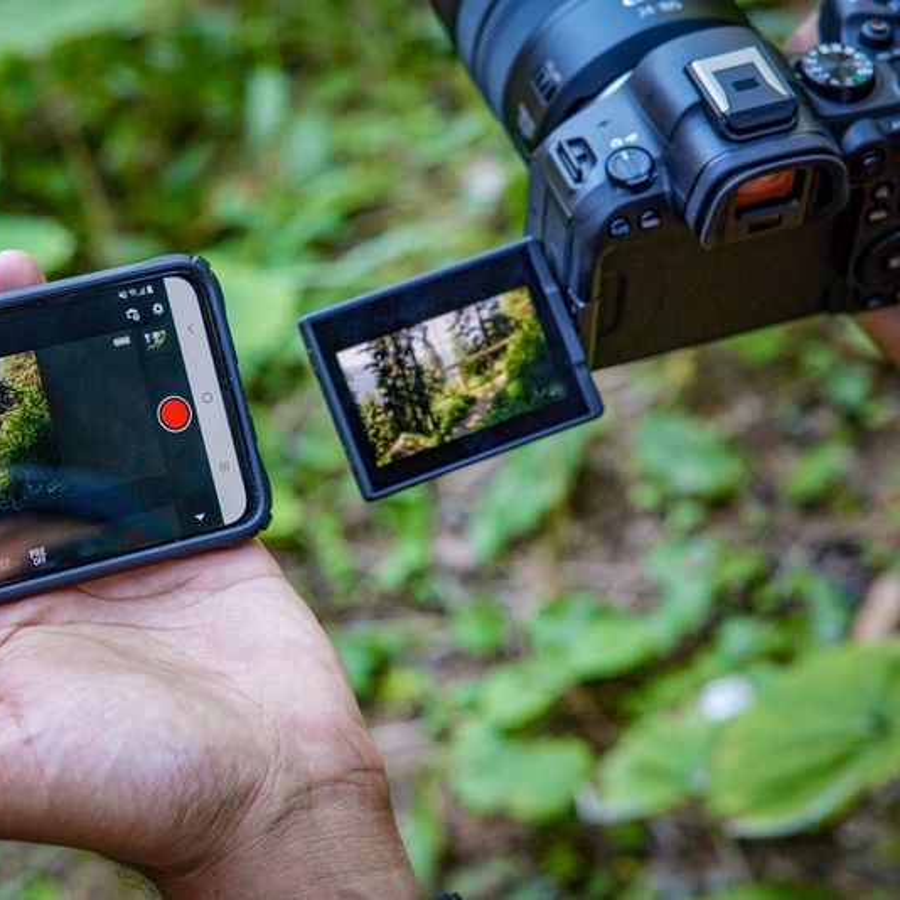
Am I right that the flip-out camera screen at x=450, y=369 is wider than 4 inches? Nope
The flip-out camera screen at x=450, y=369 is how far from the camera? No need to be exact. About 19 inches from the camera.
